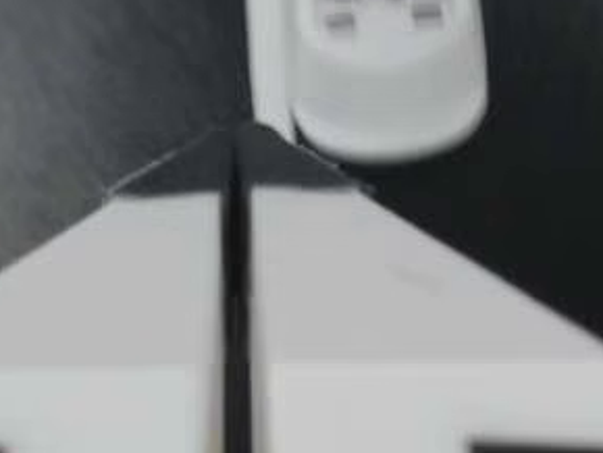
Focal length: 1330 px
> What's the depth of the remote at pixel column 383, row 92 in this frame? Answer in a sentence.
Seen from the camera, the remote at pixel column 383, row 92 lies at a depth of 312 mm.
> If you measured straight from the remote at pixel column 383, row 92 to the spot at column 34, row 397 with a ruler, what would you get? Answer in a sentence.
The vector from the remote at pixel column 383, row 92 to the spot at column 34, row 397 has a length of 251 mm.
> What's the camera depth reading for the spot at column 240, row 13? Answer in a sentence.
The spot at column 240, row 13 lies at roughly 334 mm from the camera.
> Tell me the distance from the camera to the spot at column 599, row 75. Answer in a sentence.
In camera coordinates, the spot at column 599, row 75 has a depth of 330 mm.
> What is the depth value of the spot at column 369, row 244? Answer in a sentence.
Along the camera's viewing axis, the spot at column 369, row 244 is 88 mm out.
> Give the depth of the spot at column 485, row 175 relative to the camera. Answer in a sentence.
From the lens, the spot at column 485, row 175 is about 327 mm away.
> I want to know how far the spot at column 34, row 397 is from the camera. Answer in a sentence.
Seen from the camera, the spot at column 34, row 397 lies at a depth of 67 mm.
